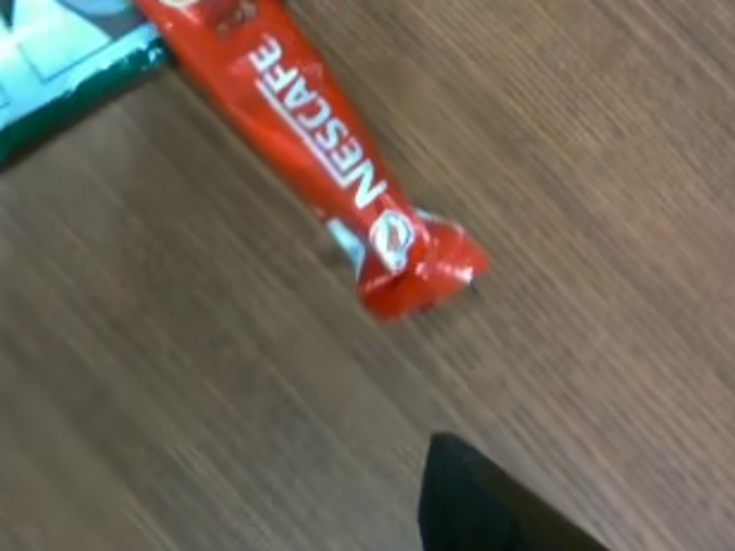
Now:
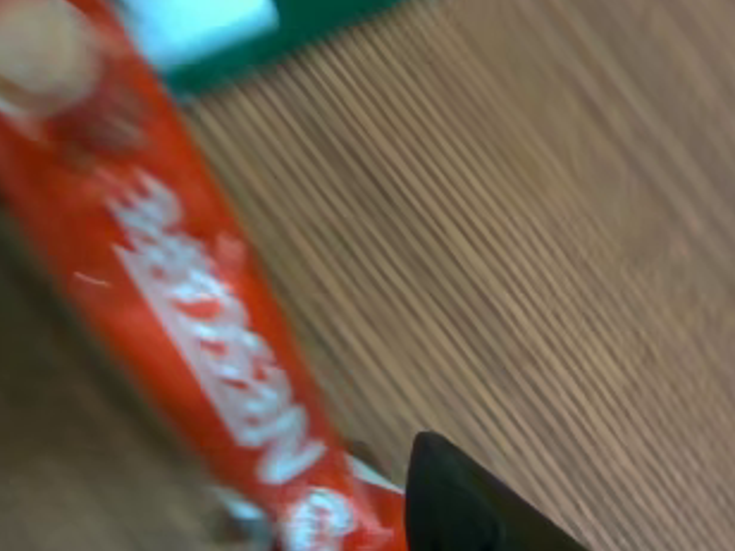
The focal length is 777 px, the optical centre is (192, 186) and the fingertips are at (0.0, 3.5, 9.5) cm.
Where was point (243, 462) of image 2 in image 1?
[341, 197]
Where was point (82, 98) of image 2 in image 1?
out of view
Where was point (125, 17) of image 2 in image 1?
out of view
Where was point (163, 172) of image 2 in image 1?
[270, 31]
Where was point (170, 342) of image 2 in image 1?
[287, 129]
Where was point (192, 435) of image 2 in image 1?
[306, 188]
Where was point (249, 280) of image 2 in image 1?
[329, 88]
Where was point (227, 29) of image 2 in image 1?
out of view
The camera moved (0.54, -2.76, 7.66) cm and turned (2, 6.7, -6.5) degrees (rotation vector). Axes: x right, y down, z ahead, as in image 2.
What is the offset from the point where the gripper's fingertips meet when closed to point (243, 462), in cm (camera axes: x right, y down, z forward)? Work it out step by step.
Same point in image 1: (341, 197)
Lens distortion: small
With the camera's turn undone = (341, 197) rotated by (-2, -6.7, 6.5) degrees = (245, 235)
Shift in y = 235 − 462 = -227 px
Pixels from centre = 235 − 186 = 49 px
Depth = (focal length × move down − pixels from centre × move ahead) / shift = (777 × (-2.76) − 49 × 7.66) / (-227) = (-2144.52 − 375.34) / (-227) = -2519.86 / (-227) = 11.1 cm
Right of the camera = (x − centre x) × depth / focal length = (243 − 192) × 11.1 / 777 = 0.7 cm
Down from the camera = (y − centre y) × depth / focal length = (462 − 186) × 11.1 / 777 = 3.9 cm
From the fingertips = (right, down, depth) − fingertips = (0.7, 3.9, 11.1) − (0.0, 3.5, 9.5) = (0.7, 0.4, 1.6) cm
Between the fingers? maybe
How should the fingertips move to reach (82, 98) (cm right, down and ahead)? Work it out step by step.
Same point in image 1: out of view, so can't triangulate
Estimated depth ≈ 11.2 cm
Right of the camera = (x − centre x) × depth / focal length = (82 − 192) × 11.2 / 777 = -1.6 cm
Down from the camera = (y − centre y) × depth / focal length = (98 − 186) × 11.2 / 777 = -1.3 cm
From the fingertips = (right, down, depth) − fingertips = (-1.6, -1.3, 11.2) − (0.0, 3.5, 9.5) = (-1.6, -4.8, 1.7) cm
Between the fingers? no
